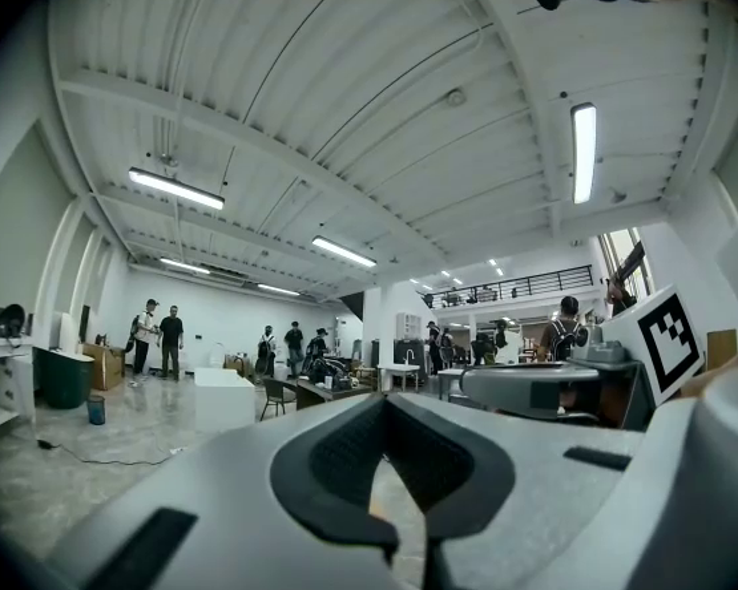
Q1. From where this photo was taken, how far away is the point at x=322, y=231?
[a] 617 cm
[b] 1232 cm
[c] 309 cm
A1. c

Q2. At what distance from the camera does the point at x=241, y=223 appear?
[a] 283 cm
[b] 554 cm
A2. a

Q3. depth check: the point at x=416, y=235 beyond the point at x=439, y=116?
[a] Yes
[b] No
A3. a

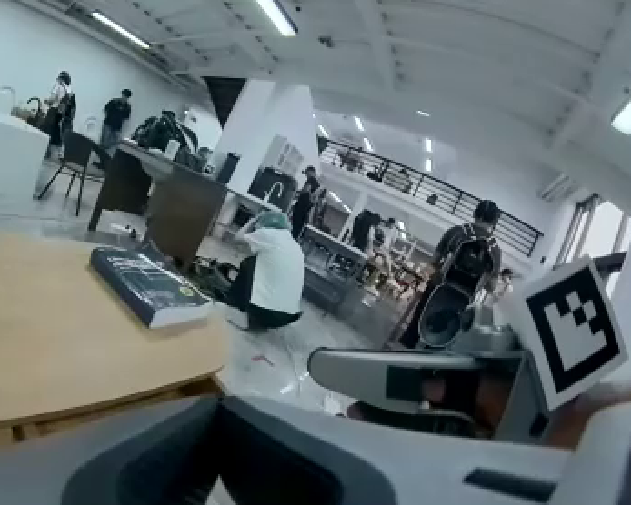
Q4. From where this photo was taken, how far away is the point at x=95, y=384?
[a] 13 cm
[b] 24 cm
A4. b

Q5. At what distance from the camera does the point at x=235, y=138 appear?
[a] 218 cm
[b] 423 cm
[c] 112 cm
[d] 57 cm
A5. b

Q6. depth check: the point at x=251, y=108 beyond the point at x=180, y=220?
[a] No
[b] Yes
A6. b

